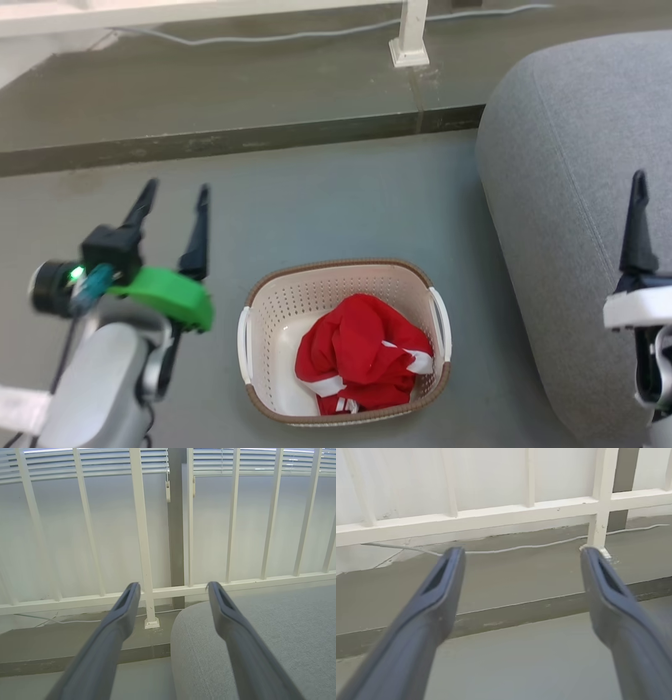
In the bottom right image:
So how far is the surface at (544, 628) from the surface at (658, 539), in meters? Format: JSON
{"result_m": 0.496}
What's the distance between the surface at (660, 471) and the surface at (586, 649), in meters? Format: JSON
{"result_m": 0.724}
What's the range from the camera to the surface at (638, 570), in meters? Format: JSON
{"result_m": 0.793}
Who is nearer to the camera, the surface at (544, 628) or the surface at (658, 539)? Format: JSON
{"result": "surface at (544, 628)"}
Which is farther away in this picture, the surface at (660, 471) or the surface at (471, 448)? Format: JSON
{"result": "surface at (660, 471)"}
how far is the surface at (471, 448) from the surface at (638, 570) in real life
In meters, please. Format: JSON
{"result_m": 0.598}
